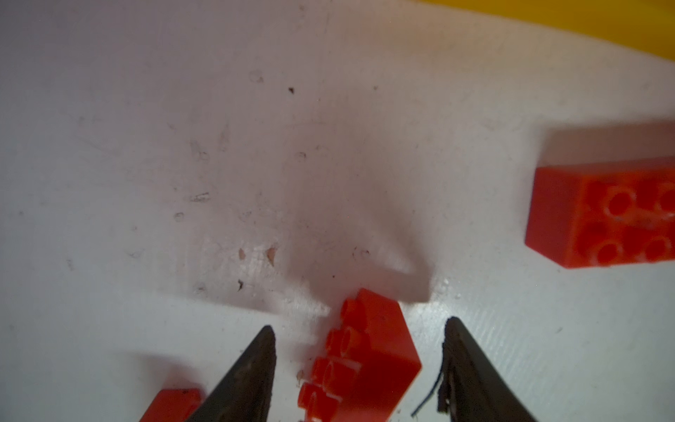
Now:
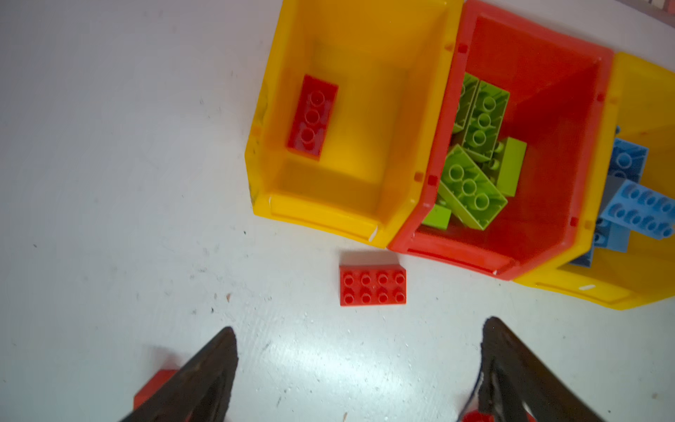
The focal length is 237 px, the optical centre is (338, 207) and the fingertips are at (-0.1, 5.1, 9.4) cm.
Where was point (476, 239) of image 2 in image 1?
out of view
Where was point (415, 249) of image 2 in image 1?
out of view
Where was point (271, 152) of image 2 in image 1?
out of view
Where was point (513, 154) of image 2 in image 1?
out of view
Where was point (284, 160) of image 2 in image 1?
out of view
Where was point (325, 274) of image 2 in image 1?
[501, 190]
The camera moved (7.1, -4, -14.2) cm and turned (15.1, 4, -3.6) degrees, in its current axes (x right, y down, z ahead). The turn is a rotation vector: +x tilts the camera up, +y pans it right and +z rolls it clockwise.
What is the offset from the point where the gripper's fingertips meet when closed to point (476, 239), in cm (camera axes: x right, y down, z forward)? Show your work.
Match in image 1: out of view, so can't triangulate
Depth ≈ 22.1 cm
Right of the camera ≈ 12.9 cm
Down from the camera ≈ 2.8 cm
From the fingertips = (right, down, depth) - fingertips = (12.9, 2.8, 22.1) - (-0.1, 5.1, 9.4) = (13.0, -2.3, 12.7) cm
If I closed now, would that point be between the fingertips? no
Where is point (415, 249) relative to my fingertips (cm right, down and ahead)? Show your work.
Match in image 1: out of view, so can't triangulate
Depth ≈ 21.1 cm
Right of the camera ≈ 6.8 cm
Down from the camera ≈ 3.5 cm
From the fingertips = (right, down, depth) - fingertips = (6.8, 3.5, 21.1) - (-0.1, 5.1, 9.4) = (6.9, -1.6, 11.7) cm
If I closed now, would that point be between the fingertips? no
